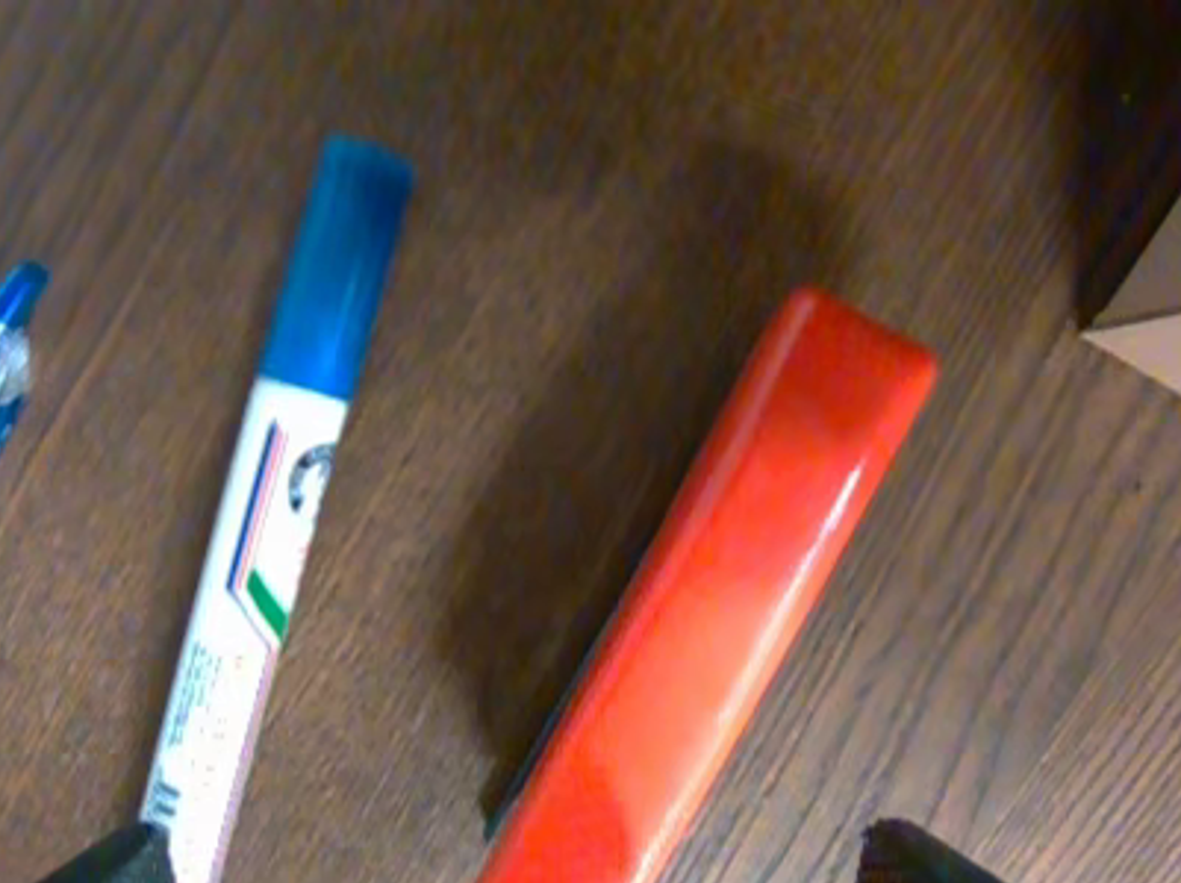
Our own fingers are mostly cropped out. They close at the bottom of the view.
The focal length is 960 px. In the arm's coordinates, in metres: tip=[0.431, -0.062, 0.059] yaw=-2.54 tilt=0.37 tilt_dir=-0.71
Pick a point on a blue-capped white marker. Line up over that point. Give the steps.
Blue-capped white marker: pixel (325, 310)
Going straight down, the gripper lands at: (543, 761)
Error right in the picture ≈ -0.036 m
Error up in the picture ≈ 0.062 m
Picture right, in the arm's axes = (cos(yaw), sin(yaw)) = (cos(-2.54), sin(-2.54)) = (-0.824, -0.566)
Picture up, in the arm's axes = (-sin(yaw), cos(yaw)) = (0.566, -0.824)
Move = error right * picture right + error up * picture up = -0.036 * (-0.824, -0.566) + 0.062 * (0.566, -0.824) = (0.065, -0.031) m
Target = tip + move = (0.431, -0.062) + (0.065, -0.031) = (0.496, -0.093) m
Length of the move = sqrt(0.065^2 + (-0.031)^2) = 0.072 m
Already lined up (within 0.02 m)? 0.072 >= 0.02, so no
